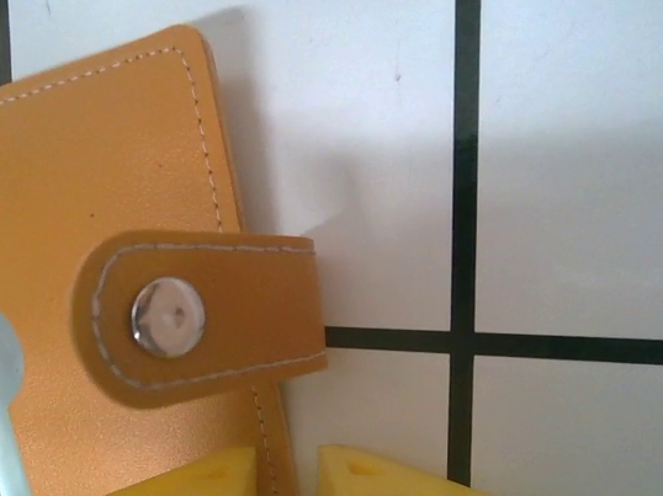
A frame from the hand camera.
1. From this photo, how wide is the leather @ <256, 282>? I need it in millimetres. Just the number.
22
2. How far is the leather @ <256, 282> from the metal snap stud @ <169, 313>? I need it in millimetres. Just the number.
16
